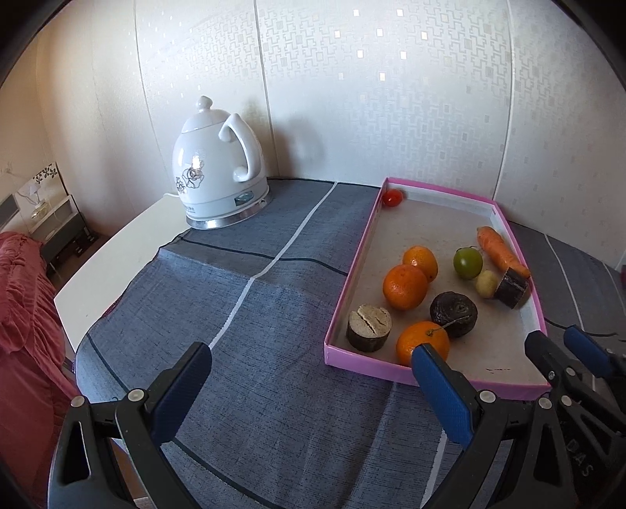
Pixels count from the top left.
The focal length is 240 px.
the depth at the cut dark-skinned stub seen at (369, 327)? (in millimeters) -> 163mm
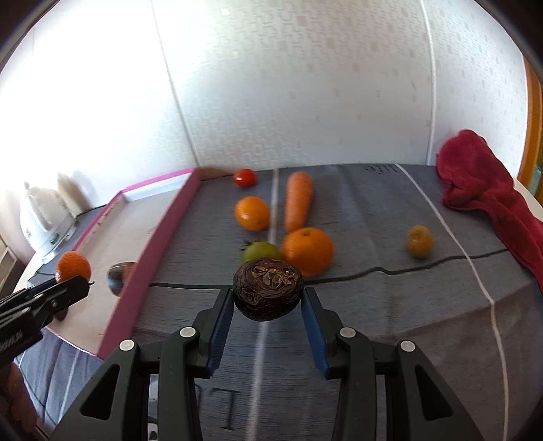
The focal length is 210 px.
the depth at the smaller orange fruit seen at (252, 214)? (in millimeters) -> 199mm
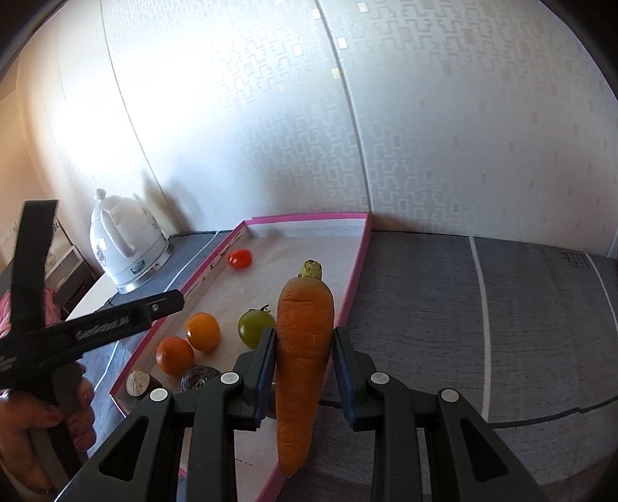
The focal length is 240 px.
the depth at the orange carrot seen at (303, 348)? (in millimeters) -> 105mm
